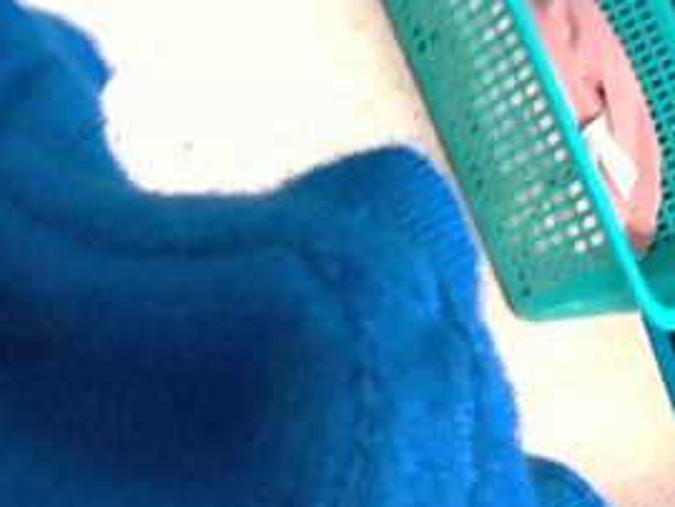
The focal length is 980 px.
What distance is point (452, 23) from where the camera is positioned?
0.596m

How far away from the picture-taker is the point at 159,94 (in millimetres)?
481

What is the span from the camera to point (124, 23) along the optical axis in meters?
0.482

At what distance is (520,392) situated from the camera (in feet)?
1.931

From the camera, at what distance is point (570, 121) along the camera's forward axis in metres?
0.532

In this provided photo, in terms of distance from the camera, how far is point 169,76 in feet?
1.605

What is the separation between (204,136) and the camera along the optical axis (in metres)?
0.490

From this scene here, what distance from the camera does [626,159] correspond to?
0.676 metres

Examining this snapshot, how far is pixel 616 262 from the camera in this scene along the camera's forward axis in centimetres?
52.3
